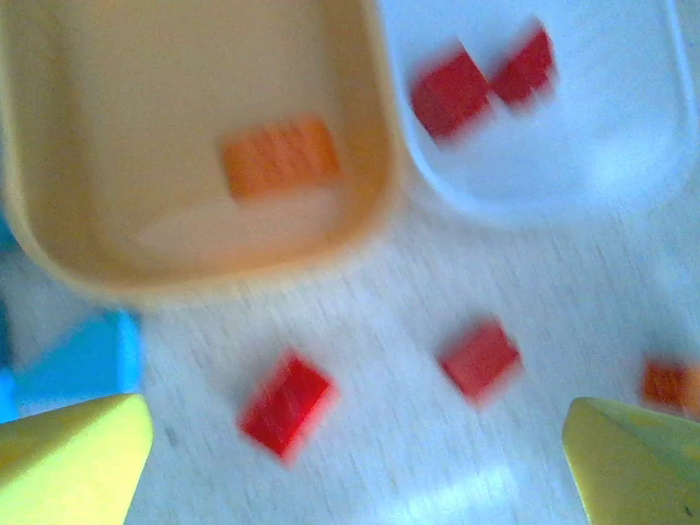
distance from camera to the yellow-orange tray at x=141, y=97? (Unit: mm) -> 233mm
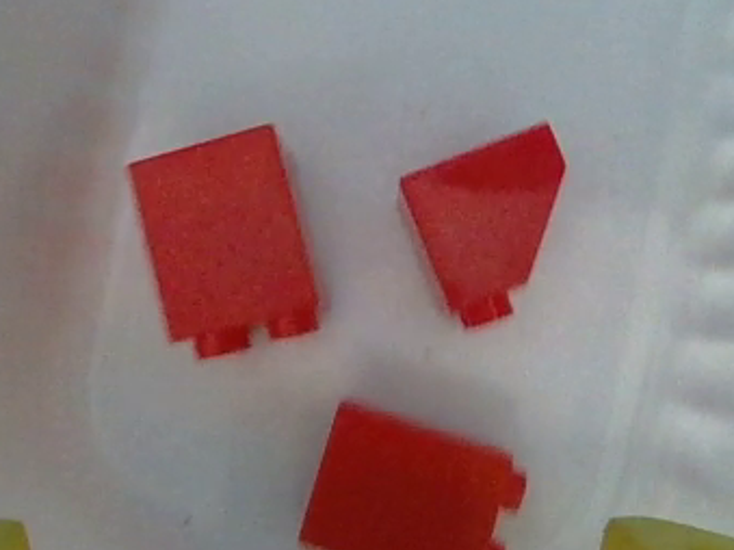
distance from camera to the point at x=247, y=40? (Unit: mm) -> 203mm
